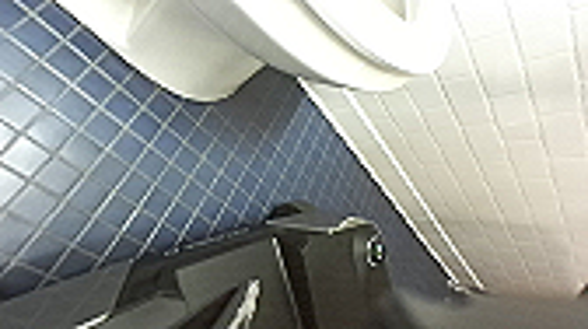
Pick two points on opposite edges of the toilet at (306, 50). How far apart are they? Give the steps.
Real size ≈ 53.2 cm
Edge pixels: (117, 50), (446, 50)
Apparent size = 446 - 117 = 329 px
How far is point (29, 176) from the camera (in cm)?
47.2
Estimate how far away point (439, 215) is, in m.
1.180
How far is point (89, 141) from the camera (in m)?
0.527
